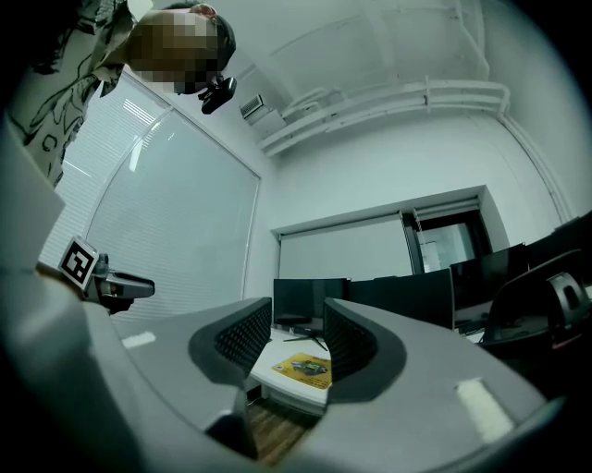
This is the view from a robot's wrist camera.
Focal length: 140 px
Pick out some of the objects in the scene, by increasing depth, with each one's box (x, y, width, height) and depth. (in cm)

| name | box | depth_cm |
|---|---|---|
| black computer monitor | [273, 279, 76, 56] | 93.7 |
| white window blind | [279, 216, 134, 65] | 110.8 |

